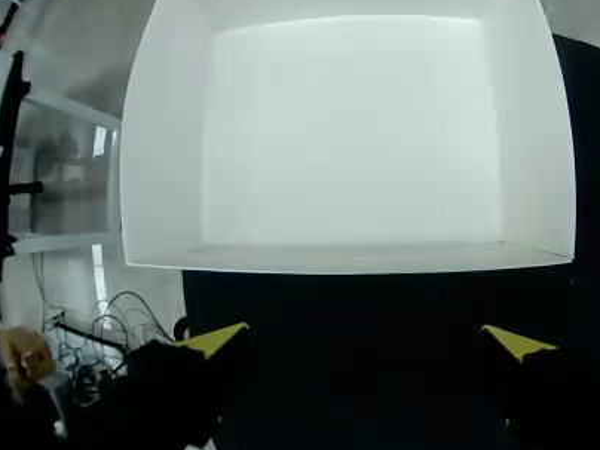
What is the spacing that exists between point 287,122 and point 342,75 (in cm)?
8.7

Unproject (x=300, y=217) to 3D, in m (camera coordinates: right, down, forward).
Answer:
(0.001, -0.008, 0.358)

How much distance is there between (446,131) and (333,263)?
207mm

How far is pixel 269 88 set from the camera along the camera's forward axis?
0.361m

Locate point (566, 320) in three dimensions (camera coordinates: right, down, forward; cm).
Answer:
(34.7, 13.2, 29.0)

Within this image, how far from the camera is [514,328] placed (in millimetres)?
308

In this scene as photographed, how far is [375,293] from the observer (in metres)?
0.344

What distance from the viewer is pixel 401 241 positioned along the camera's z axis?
335 mm

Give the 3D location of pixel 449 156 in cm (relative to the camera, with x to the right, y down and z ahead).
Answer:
(16.7, -7.9, 32.0)

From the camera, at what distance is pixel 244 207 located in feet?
1.220

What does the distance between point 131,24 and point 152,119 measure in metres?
1.825

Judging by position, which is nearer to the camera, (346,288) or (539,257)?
(539,257)

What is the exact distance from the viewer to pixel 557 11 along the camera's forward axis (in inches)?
34.27

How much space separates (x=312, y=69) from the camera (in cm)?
34.9

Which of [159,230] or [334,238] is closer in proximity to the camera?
[159,230]

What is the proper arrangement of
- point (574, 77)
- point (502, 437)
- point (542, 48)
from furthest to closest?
point (502, 437), point (574, 77), point (542, 48)

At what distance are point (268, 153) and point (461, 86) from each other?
0.246 meters

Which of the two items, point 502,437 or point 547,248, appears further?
point 502,437

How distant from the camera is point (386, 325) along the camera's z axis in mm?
343

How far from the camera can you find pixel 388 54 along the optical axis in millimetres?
329

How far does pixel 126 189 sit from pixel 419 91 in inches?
12.90

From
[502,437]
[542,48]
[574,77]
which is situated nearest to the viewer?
[542,48]

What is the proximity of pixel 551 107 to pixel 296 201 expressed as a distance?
0.282 m
